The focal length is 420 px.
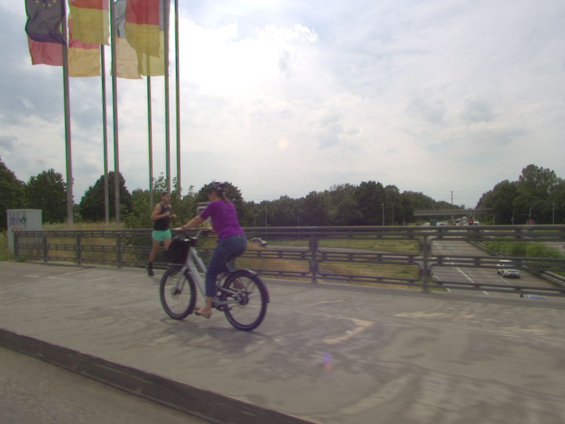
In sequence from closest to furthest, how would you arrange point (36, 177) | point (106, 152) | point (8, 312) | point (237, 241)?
point (237, 241)
point (8, 312)
point (106, 152)
point (36, 177)

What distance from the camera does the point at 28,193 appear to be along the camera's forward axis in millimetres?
75170

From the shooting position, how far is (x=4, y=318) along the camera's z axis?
6336 mm

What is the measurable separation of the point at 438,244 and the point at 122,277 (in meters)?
7.24

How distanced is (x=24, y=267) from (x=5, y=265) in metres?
1.35

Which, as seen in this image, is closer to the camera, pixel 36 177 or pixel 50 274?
pixel 50 274

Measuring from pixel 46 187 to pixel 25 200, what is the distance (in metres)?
5.41

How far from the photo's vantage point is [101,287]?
8.65 m

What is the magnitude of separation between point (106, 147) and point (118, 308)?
3187cm

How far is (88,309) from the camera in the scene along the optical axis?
21.8 ft

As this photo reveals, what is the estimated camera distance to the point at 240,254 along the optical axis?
489cm

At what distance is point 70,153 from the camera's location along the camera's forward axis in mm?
29162

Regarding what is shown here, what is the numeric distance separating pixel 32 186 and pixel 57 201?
4.81 metres

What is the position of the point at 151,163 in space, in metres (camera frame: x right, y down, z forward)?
(-11.24, -3.97, 36.32)

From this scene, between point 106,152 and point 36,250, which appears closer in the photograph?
point 36,250

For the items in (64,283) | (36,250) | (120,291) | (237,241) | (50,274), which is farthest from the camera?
(36,250)

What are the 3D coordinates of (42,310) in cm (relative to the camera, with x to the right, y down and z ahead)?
(-378, 149, 670)

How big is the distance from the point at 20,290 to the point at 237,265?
6139 mm

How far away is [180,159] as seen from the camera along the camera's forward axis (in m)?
34.3

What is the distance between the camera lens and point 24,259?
15.2m

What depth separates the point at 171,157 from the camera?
30869 millimetres

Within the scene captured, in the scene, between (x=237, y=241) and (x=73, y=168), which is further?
(x=73, y=168)

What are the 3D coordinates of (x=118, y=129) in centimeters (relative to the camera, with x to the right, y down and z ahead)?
(-1096, -523, 2854)
